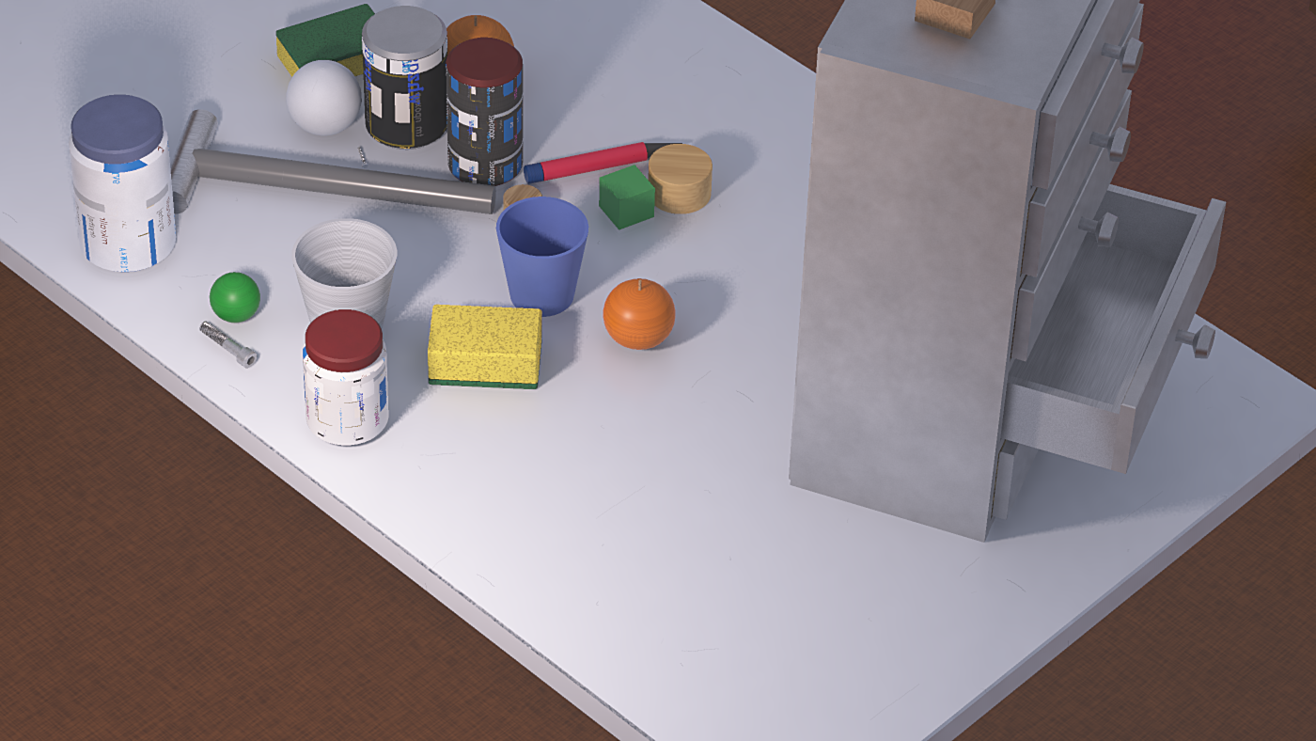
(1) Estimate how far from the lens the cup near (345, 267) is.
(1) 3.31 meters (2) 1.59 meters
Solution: (1) 3.31 meters
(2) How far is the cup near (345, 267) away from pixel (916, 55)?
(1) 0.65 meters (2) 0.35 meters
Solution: (1) 0.65 meters
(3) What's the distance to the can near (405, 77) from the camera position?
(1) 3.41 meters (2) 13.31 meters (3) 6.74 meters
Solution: (1) 3.41 meters
